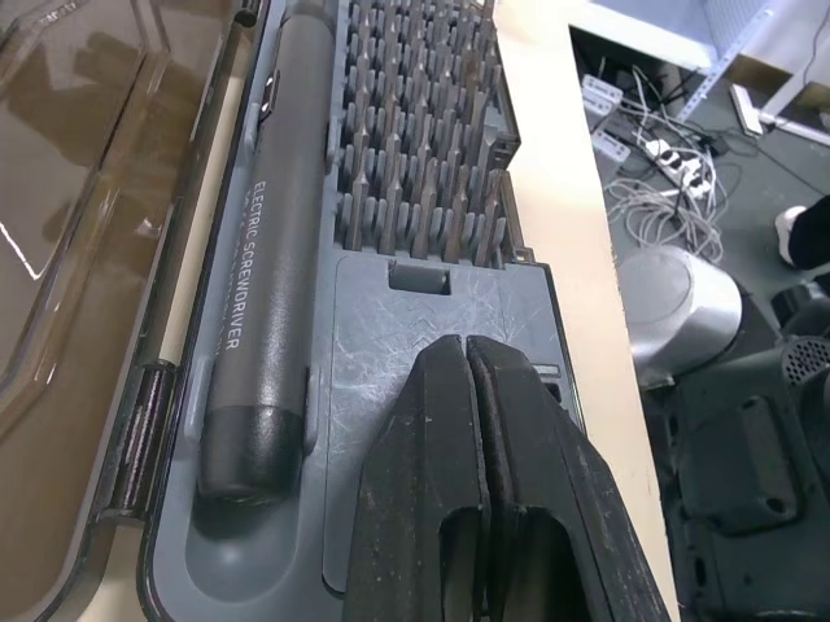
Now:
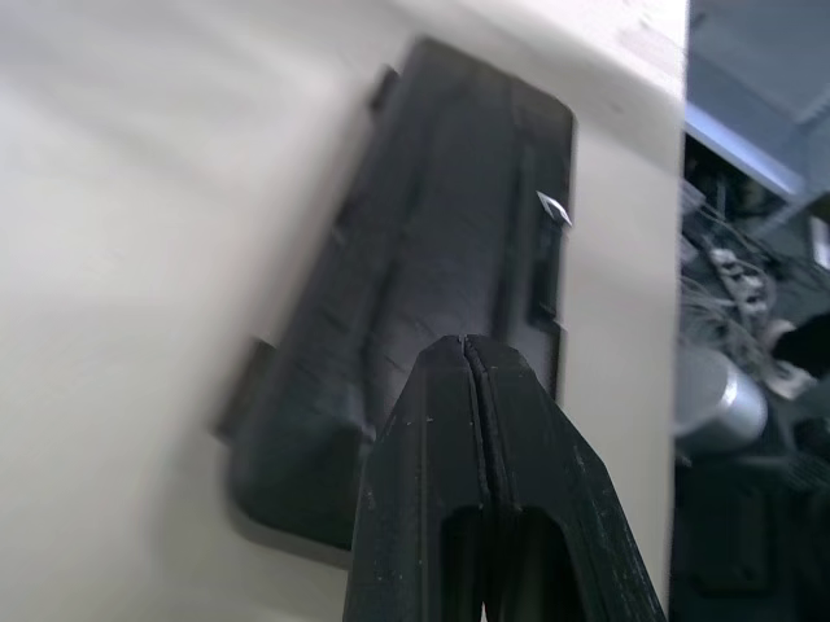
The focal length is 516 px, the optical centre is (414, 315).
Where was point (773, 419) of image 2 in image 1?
[751, 303]
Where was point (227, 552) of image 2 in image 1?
out of view
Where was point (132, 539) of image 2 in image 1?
out of view
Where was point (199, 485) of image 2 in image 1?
out of view
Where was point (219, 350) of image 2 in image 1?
out of view
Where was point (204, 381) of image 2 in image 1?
out of view
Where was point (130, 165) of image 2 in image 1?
out of view
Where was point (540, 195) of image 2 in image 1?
moved
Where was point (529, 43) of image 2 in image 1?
out of view
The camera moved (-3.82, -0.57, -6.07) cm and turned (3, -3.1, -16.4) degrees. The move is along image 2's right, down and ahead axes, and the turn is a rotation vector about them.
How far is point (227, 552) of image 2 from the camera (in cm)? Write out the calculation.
Same point in image 1: out of view, so can't triangulate
Depth ~ 11.7 cm
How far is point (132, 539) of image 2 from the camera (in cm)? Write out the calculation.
Same point in image 1: out of view, so can't triangulate
Depth ~ 11.4 cm
